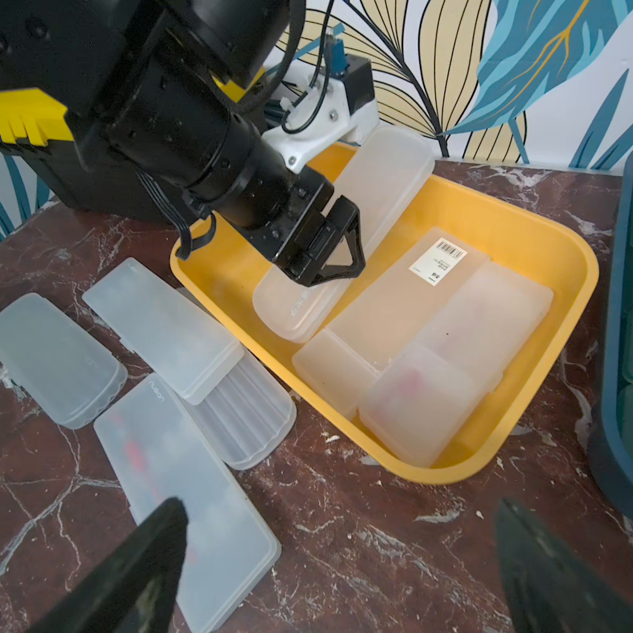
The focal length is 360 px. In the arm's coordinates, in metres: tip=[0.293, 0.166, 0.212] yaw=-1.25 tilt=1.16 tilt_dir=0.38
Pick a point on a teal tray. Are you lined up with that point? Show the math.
Teal tray: at (610, 357)
Going straight down, the gripper lands at: (376, 583)
Offset right in the picture ≈ 0.166 m
Offset up in the picture ≈ 0.109 m
Picture right, in the arm's axes = (cos(yaw), sin(yaw)) = (cos(-1.25), sin(-1.25)) = (0.315, -0.949)
Picture up, in the arm's axes = (-sin(yaw), cos(yaw)) = (0.949, 0.315)
Move = offset right * picture right + offset up * picture up = 0.166 * (0.315, -0.949) + 0.109 * (0.949, 0.315) = (0.156, -0.123) m
New position = tip + move = (0.293, 0.166) + (0.156, -0.123) = (0.449, 0.043) m
Length of the move = sqrt(0.156^2 + (-0.123)^2) = 0.199 m
Lined up (within 0.02 m)? 0.199 >= 0.02, so no
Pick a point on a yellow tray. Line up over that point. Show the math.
Yellow tray: at (442, 474)
Going straight down, the gripper lands at: (376, 583)
Offset right in the picture ≈ 0.046 m
Offset up in the picture ≈ 0.045 m
Picture right, in the arm's axes = (cos(yaw), sin(yaw)) = (cos(-1.25), sin(-1.25)) = (0.315, -0.949)
Picture up, in the arm's axes = (-sin(yaw), cos(yaw)) = (0.949, 0.315)
Move = offset right * picture right + offset up * picture up = 0.046 * (0.315, -0.949) + 0.045 * (0.949, 0.315) = (0.057, -0.029) m
New position = tip + move = (0.293, 0.166) + (0.057, -0.029) = (0.350, 0.137) m
Length of the move = sqrt(0.057^2 + (-0.029)^2) = 0.064 m
Lined up before moving (within 0.02 m)? 0.064 >= 0.02, so no
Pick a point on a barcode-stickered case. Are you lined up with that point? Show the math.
Barcode-stickered case: at (420, 285)
Going straight down, the gripper lands at: (376, 583)
Offset right in the picture ≈ 0.057 m
Offset up in the picture ≈ 0.220 m
Picture right, in the arm's axes = (cos(yaw), sin(yaw)) = (cos(-1.25), sin(-1.25)) = (0.315, -0.949)
Picture up, in the arm's axes = (-sin(yaw), cos(yaw)) = (0.949, 0.315)
Move = offset right * picture right + offset up * picture up = 0.057 * (0.315, -0.949) + 0.220 * (0.949, 0.315) = (0.227, 0.015) m
New position = tip + move = (0.293, 0.166) + (0.227, 0.015) = (0.520, 0.181) m
Length of the move = sqrt(0.227^2 + 0.015^2) = 0.227 m
Lined up (within 0.02 m)? 0.227 >= 0.02, so no
